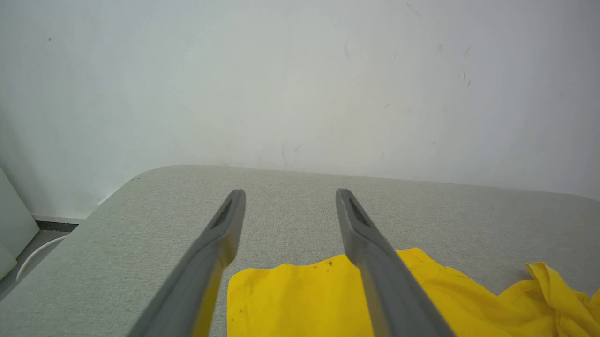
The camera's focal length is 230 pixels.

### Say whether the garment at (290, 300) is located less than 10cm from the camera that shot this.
no

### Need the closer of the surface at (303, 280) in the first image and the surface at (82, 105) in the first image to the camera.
the surface at (303, 280) in the first image

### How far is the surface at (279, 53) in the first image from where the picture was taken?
48.6cm

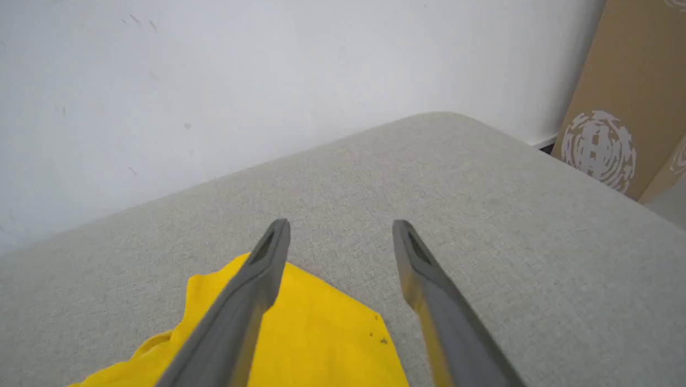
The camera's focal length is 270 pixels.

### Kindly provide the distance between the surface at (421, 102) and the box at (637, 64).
45.2cm

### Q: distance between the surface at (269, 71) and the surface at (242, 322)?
46.6cm

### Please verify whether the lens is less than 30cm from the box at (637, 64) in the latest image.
no

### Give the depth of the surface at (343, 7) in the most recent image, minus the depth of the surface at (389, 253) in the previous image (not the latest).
36.9cm

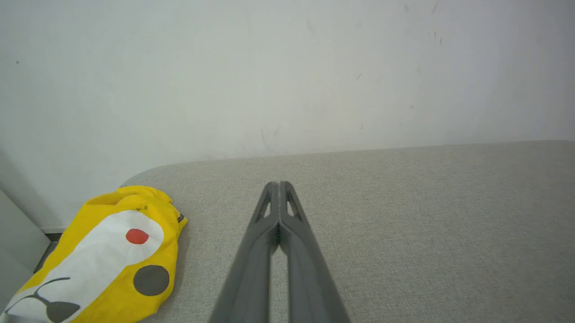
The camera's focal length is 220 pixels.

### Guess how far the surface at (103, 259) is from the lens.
20.0cm

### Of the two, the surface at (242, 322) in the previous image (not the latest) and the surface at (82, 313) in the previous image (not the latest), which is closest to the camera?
the surface at (242, 322) in the previous image (not the latest)

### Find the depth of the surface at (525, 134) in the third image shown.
64.5cm

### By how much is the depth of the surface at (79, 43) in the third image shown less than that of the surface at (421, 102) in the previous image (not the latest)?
16.4cm

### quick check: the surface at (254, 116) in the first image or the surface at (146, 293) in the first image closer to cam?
the surface at (146, 293) in the first image

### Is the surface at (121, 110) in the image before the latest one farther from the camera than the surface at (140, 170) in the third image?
no

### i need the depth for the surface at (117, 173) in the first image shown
63.2cm

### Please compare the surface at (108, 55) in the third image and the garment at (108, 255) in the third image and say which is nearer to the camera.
the garment at (108, 255) in the third image

